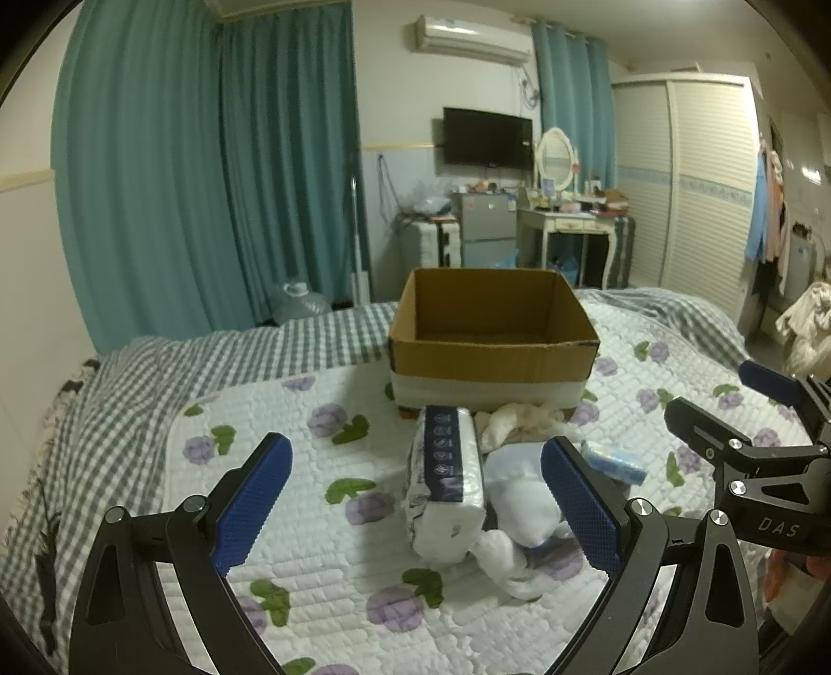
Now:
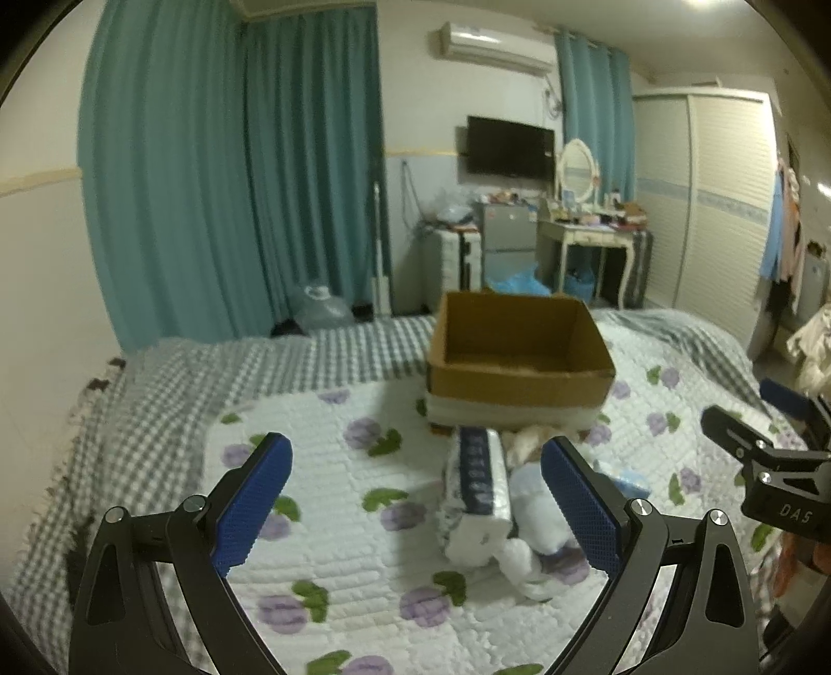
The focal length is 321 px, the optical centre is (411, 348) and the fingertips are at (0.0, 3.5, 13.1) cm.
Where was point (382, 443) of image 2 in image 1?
[348, 430]
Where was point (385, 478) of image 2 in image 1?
[351, 468]
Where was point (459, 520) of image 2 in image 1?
[424, 509]
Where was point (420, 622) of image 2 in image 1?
[391, 627]
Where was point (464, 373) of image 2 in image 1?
[430, 346]
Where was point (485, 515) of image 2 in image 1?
[453, 503]
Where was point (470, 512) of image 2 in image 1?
[436, 499]
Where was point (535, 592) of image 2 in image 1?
[521, 591]
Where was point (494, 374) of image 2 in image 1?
[464, 346]
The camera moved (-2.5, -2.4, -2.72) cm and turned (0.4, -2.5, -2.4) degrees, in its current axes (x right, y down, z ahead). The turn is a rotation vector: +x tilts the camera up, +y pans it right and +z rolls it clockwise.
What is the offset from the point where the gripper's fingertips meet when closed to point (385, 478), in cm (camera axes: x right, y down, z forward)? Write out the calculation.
Same point in image 1: (351, 468)
Lens distortion: too large to triangulate
Depth by eye: about 34.2 cm
Right of the camera: about -2.9 cm
Down from the camera: about 14.8 cm
From the fingertips = (right, down, depth) - fingertips = (-2.9, 14.8, 34.2) - (0.0, 3.5, 13.1) = (-2.9, 11.3, 21.1) cm
If I closed now, would that point be between the fingertips? no
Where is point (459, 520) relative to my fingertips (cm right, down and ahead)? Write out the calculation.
Same point in image 1: (424, 509)
Lens distortion: too large to triangulate
Depth by eye: about 22.2 cm
Right of the camera: about 3.7 cm
Down from the camera: about 13.3 cm
From the fingertips = (right, down, depth) - fingertips = (3.7, 13.3, 22.2) - (0.0, 3.5, 13.1) = (3.7, 9.8, 9.1) cm
If I closed now, would that point be between the fingertips? no
